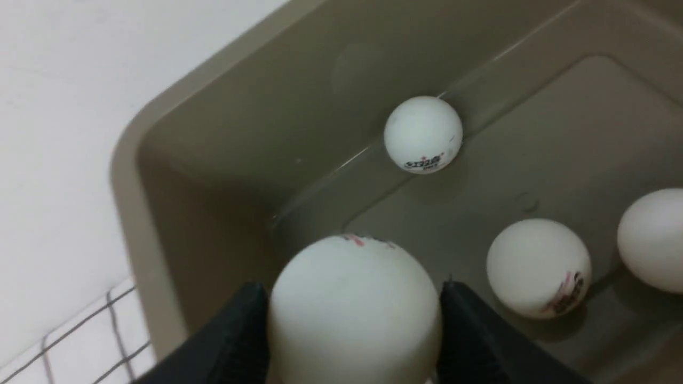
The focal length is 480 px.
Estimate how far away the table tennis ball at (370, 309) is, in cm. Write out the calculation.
Real span ~ 3.8 cm
Edge pixels: (269, 309), (439, 309)
Span in pixels = 439 - 269 = 170 px
Depth = focal length * real span / span in pixels = 480 * 3.8 / 170 = 10.7 cm
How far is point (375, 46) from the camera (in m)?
0.230
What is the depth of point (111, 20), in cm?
19.0
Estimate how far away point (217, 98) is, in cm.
21.2
